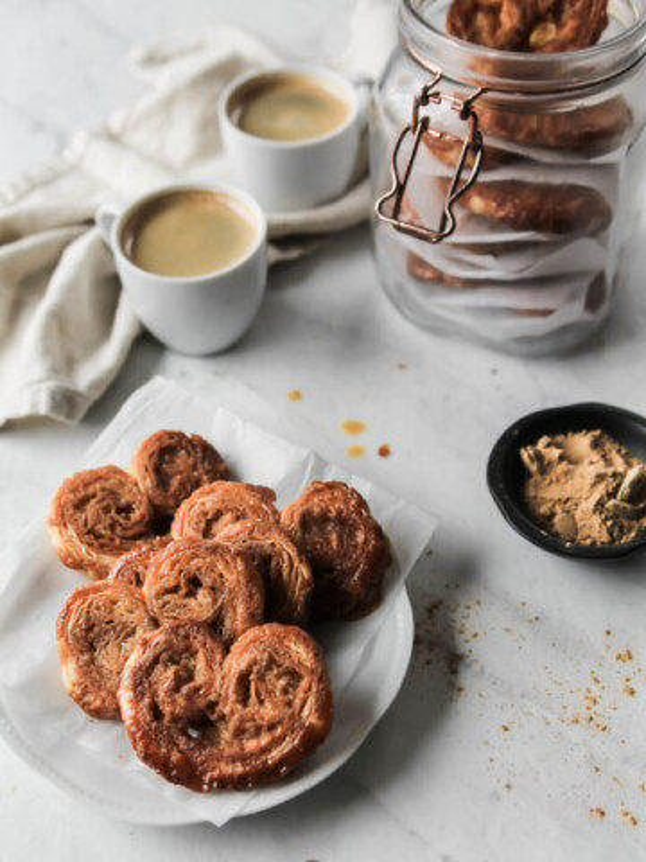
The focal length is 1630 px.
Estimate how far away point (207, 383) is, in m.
0.756
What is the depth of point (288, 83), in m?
0.838
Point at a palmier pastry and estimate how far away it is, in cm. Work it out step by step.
Pixel: (225, 704)
Opposite edges: (122, 708), (331, 701)
Apparent size = √((331 − 122)² + (708 − 701)²) = 209 px
Real size ≈ 7.6 cm
Depth = focal length × real size ÷ apparent size = 1630 × 7.6 ÷ 209 = 59.3 cm
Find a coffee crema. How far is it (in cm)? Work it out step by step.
Pixel: (189, 232)
Opposite edges: (121, 241), (257, 227)
Apparent size = √((257 − 121)² + (241 − 227)²) = 137 px
Real size ≈ 6.4 cm
Depth = focal length × real size ÷ apparent size = 1630 × 6.4 ÷ 137 = 76.1 cm
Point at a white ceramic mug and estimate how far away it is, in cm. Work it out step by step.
Pixel: (196, 295)
Opposite edges: (96, 219), (252, 320)
Apparent size = √((252 − 96)² + (320 − 219)²) = 186 px
Real size ≈ 8.4 cm
Depth = focal length × real size ÷ apparent size = 1630 × 8.4 ÷ 186 = 73.6 cm
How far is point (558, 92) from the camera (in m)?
0.660
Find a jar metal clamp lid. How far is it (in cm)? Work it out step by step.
Pixel: (417, 135)
Opposite edges: (415, 237), (442, 72)
Apparent size = √((442 − 415)² + (237 − 72)²) = 167 px
Real size ≈ 6.8 cm
Depth = focal length × real size ÷ apparent size = 1630 × 6.8 ÷ 167 = 66.4 cm
